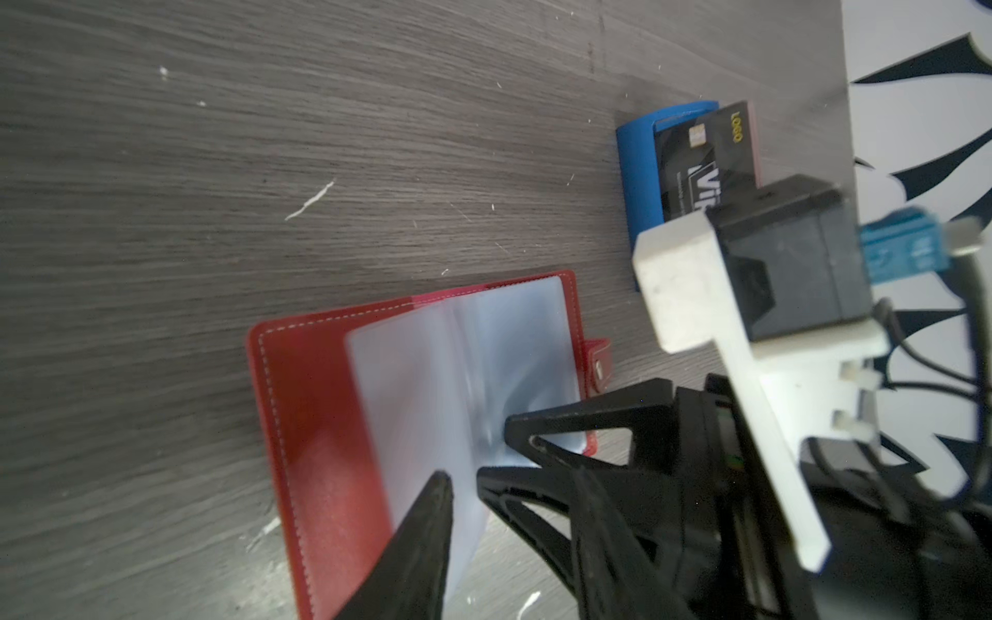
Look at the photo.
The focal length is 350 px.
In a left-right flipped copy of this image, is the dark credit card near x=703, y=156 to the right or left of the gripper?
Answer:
left
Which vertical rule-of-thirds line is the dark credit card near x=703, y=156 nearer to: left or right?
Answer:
right
